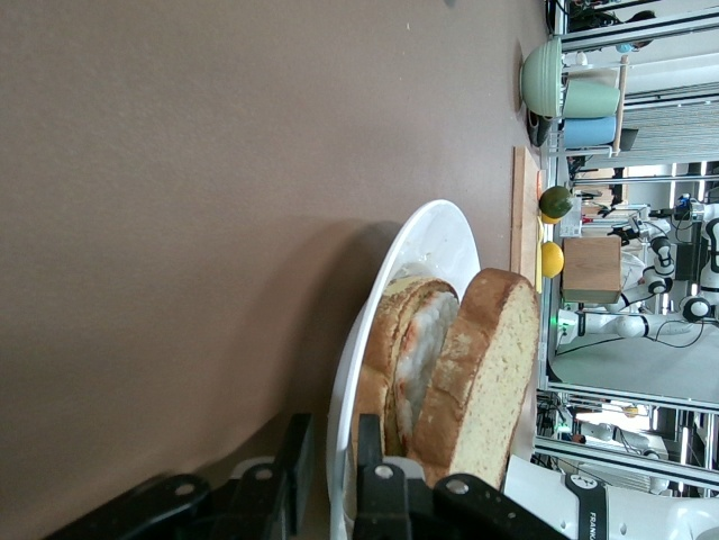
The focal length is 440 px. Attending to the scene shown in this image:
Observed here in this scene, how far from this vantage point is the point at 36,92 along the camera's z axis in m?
0.08

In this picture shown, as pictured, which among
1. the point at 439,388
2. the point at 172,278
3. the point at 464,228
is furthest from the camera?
the point at 464,228

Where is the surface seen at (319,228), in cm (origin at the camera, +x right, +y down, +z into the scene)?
(-1.8, -1.9, 17.7)

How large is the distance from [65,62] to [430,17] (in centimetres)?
27.0

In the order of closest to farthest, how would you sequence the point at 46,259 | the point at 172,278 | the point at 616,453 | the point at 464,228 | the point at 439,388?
the point at 46,259 < the point at 172,278 < the point at 439,388 < the point at 464,228 < the point at 616,453

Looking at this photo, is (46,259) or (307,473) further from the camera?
(307,473)

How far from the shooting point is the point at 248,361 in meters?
0.14

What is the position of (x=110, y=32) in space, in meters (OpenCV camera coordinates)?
(-0.056, -0.054, 0.096)

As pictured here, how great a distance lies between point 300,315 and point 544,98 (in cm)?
67.9

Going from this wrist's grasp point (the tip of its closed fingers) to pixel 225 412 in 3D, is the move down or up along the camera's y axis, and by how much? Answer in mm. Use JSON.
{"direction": "up", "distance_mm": 20}

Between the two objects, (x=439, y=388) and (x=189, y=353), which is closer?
(x=189, y=353)

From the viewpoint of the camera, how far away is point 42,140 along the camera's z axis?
0.277 ft

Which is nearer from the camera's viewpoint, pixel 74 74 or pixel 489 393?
pixel 74 74

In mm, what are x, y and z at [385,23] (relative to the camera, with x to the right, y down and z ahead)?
(12, -133, 229)

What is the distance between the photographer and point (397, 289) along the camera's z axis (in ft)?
0.70

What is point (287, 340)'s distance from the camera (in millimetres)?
160

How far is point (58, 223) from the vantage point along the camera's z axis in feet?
0.29

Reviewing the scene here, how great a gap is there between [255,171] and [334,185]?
0.05m

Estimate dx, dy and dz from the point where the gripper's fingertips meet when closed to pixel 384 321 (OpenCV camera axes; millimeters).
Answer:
(20, -42, 29)

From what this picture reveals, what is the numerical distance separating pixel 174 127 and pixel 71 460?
81 mm

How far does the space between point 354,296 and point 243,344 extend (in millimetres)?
79

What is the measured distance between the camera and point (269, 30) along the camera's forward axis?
144mm

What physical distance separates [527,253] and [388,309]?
64.2 cm

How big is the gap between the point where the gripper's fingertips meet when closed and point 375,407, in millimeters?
26

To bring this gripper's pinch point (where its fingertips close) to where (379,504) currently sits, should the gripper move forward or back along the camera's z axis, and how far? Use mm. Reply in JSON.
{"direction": "back", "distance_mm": 65}

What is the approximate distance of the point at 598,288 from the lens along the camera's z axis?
265.4 centimetres

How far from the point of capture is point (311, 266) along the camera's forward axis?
0.568 feet
